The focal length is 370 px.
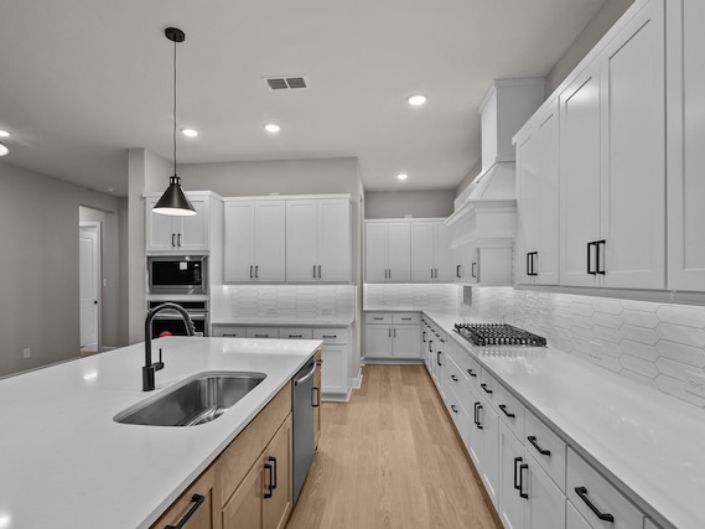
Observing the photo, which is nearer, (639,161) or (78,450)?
(78,450)

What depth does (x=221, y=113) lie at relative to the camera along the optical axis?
339 cm

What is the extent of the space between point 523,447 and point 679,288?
951 millimetres

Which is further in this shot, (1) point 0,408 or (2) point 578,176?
(2) point 578,176

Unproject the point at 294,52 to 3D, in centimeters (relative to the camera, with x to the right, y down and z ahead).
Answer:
(-40, -144, 249)

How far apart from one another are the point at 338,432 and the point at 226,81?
315cm

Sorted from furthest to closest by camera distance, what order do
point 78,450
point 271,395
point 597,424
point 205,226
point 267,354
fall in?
point 205,226
point 267,354
point 271,395
point 597,424
point 78,450

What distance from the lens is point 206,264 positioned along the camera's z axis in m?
4.12

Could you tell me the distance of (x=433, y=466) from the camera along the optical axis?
282 centimetres

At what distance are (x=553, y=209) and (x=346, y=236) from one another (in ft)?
8.49

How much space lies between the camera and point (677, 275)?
117 centimetres

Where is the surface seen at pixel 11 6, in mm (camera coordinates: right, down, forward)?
(-1924, -1454, 2015)

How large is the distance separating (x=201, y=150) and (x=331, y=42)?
261 centimetres

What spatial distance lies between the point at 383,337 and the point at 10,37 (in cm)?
524

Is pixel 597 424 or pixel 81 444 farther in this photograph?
pixel 597 424

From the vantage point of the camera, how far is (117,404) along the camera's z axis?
1.38 metres

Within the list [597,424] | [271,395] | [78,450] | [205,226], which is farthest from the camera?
[205,226]

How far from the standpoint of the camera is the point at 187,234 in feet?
13.6

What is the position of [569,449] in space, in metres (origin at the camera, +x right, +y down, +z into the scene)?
(0.74, 0.63, 1.28)

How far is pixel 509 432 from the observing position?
1865 millimetres

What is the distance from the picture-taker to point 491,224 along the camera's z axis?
2.70 m

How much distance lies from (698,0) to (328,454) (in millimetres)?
3217

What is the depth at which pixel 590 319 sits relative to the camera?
2215 mm
